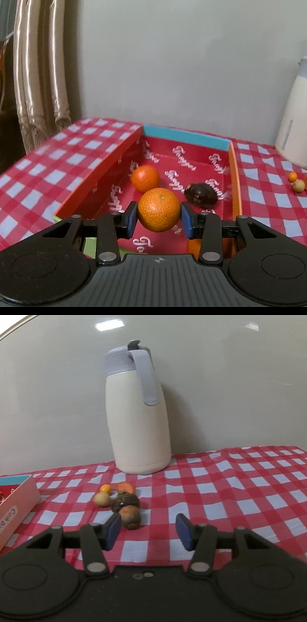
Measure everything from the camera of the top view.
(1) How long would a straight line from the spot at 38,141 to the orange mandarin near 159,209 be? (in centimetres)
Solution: 56.9
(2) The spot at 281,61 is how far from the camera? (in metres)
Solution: 0.341
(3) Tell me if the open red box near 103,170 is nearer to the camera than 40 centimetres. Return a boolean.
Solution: True
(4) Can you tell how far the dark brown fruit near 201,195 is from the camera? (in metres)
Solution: 0.208
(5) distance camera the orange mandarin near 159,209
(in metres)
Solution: 0.124
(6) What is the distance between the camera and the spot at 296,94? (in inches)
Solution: 11.3
